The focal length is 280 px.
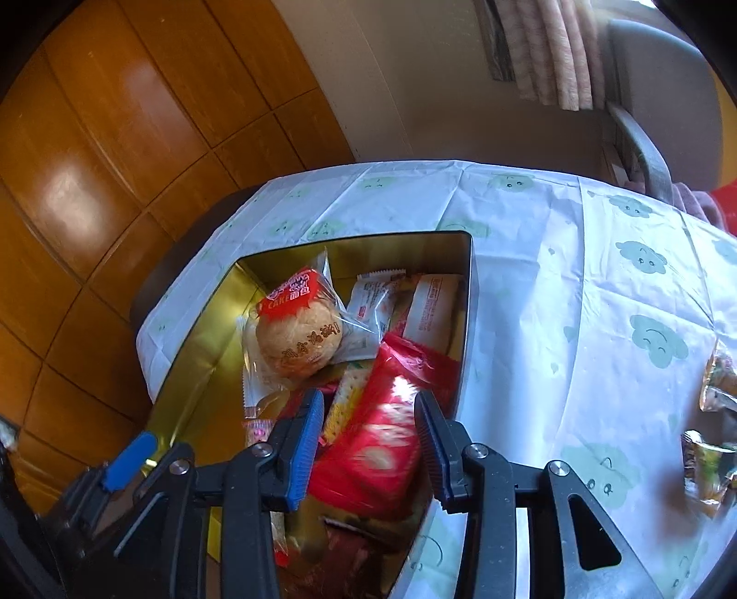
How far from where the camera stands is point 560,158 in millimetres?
852

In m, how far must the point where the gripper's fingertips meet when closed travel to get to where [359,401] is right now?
0.04

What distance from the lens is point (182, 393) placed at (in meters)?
0.26

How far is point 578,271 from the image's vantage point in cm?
19.6

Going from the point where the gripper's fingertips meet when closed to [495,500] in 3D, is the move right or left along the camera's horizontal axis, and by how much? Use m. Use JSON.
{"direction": "right", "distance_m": 0.031}

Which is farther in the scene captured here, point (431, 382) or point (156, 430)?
point (156, 430)

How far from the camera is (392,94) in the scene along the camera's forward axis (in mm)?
1074

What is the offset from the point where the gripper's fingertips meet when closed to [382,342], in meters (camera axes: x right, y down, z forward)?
(0.009, -0.023, 0.062)

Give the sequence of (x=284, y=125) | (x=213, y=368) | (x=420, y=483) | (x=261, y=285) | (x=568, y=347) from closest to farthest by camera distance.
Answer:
(x=420, y=483)
(x=568, y=347)
(x=213, y=368)
(x=261, y=285)
(x=284, y=125)

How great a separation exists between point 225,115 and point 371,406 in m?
1.38

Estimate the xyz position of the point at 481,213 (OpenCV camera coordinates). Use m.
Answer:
(0.129, -0.122, 0.282)

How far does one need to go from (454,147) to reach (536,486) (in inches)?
58.06

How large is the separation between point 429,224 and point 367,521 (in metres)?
0.29

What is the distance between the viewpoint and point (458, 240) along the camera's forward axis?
0.20m

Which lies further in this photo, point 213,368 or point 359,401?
point 213,368

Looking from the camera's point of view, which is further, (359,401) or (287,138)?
(287,138)

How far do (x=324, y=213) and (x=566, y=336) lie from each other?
36.2 centimetres

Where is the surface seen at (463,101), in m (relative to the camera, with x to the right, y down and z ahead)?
(0.430, -0.979, 0.921)

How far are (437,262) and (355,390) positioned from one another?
0.401ft

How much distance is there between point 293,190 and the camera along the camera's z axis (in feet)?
1.76

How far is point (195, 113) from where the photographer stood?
2.587ft

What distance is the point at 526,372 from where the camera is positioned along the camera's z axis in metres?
0.17

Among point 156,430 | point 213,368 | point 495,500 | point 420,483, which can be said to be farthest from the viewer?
point 213,368

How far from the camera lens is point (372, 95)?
113.1 cm

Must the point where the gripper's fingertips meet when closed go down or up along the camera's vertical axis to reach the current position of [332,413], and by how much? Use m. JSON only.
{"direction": "down", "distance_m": 0.027}

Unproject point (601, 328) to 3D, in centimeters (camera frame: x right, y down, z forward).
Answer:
(18.2, 0.5, 16.3)
